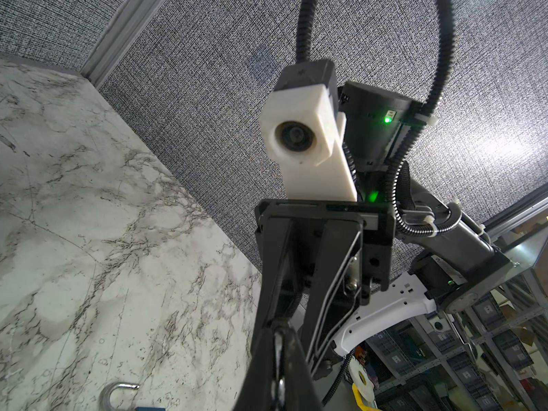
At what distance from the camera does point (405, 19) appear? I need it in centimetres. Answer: 55.6 centimetres
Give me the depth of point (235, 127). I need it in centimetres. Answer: 64.7 centimetres
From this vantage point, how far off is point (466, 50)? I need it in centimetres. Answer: 56.4 centimetres
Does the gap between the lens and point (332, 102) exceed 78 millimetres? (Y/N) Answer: Y
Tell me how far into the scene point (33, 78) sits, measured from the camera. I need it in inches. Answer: 17.1 inches
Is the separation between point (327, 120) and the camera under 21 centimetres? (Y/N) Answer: Y
